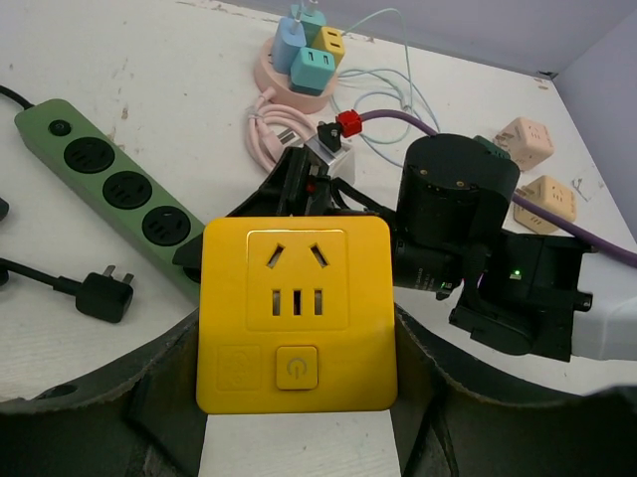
distance from the surface at column 371, row 146 to the surface at column 98, row 36? Answer in a sentence. Answer: distance from the surface at column 371, row 146 to the surface at column 98, row 36 is roughly 32.9 centimeters
the depth at the surface at column 331, row 279? Answer in a sentence. Answer: Seen from the camera, the surface at column 331, row 279 lies at a depth of 11.5 centimeters.
What distance separates the surface at column 126, row 57 from the camera? Answer in a sentence. Answer: The surface at column 126, row 57 has a depth from the camera of 41.0 centimeters.
What is the Euclidean distance between the surface at column 594, row 144 and the surface at column 331, row 279? Answer in a sentence. Answer: The distance from the surface at column 594, row 144 to the surface at column 331, row 279 is 87.8 centimeters.
For this image, determine the depth of the surface at column 371, row 146. Answer in a sentence. Answer: The camera's distance to the surface at column 371, row 146 comes out to 50.0 centimeters.
